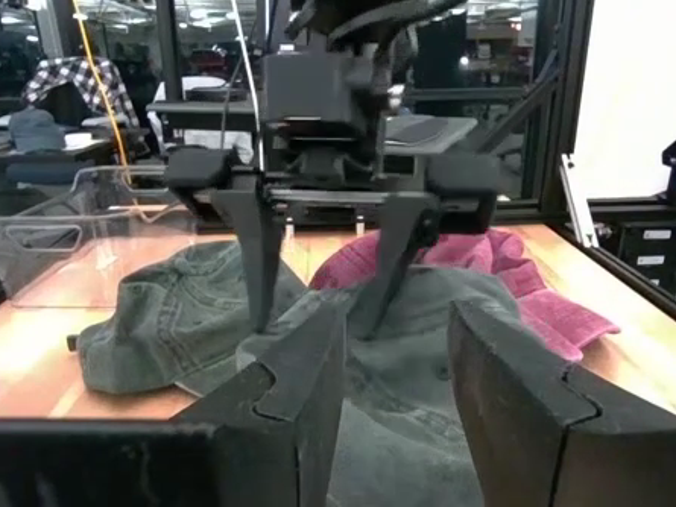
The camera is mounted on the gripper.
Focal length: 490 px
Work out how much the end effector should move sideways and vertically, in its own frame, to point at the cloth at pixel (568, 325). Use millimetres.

The sideways and vertical offset from the gripper's axis to the cloth at pixel (568, 325) is 164 mm to the right and 147 mm down.

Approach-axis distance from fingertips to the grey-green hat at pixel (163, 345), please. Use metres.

The grey-green hat at pixel (163, 345) is 0.225 m ahead.

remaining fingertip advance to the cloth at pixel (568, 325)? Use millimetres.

257 mm from the fingertips.

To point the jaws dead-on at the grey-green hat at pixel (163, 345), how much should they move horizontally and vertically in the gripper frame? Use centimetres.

In the gripper's own frame, pointing the fingers straight at the grey-green hat at pixel (163, 345) calls for a shift of 15.6 cm to the left and 14.7 cm down.

